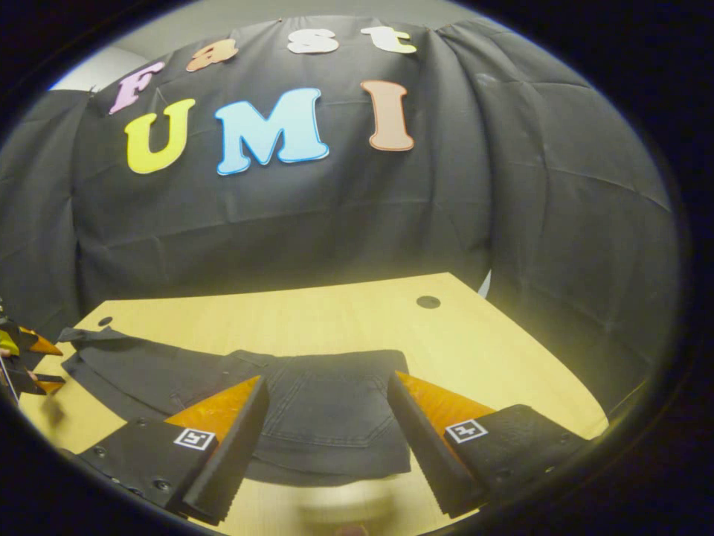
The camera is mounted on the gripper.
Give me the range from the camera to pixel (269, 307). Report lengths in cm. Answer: approx. 48.6 centimetres
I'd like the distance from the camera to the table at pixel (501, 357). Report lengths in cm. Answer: approx. 30.0 centimetres
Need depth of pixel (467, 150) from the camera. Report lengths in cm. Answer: approx. 61.8 centimetres
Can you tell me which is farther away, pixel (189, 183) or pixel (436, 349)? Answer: pixel (189, 183)
